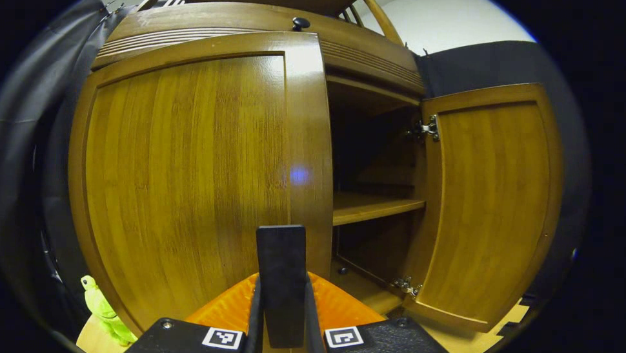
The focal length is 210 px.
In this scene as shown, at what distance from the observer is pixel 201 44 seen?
0.13m

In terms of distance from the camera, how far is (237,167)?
13.9 centimetres

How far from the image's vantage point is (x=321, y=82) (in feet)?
0.49

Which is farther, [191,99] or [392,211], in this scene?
[392,211]

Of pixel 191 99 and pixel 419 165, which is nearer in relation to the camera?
pixel 191 99

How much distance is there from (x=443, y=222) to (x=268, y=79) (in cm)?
37.0

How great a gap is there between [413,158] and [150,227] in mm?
422

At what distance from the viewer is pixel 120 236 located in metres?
0.11

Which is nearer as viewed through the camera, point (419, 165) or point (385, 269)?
point (419, 165)

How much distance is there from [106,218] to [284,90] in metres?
0.20

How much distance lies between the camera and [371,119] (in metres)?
0.47

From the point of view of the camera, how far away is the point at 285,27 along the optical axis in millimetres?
214

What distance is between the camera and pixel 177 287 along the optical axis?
121mm

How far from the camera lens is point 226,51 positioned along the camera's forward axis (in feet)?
0.44

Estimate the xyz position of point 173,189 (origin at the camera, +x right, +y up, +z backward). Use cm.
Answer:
(-10.1, -1.0, -12.6)

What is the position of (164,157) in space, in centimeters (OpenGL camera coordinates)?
(-10.9, 1.8, -12.5)

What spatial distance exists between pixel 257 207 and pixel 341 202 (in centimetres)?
25.9
